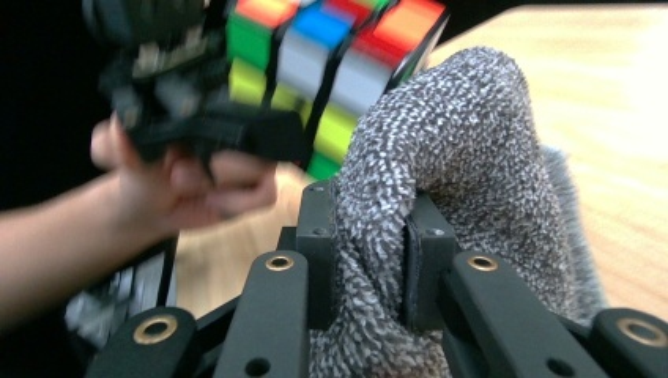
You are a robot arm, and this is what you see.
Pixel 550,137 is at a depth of 0.279 meters.
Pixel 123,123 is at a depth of 0.147 meters.
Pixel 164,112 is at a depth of 0.163 meters.
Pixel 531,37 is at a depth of 0.442 meters.
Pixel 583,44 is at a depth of 0.381 meters.
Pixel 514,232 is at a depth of 0.110 meters.
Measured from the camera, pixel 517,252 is 0.112 meters away.
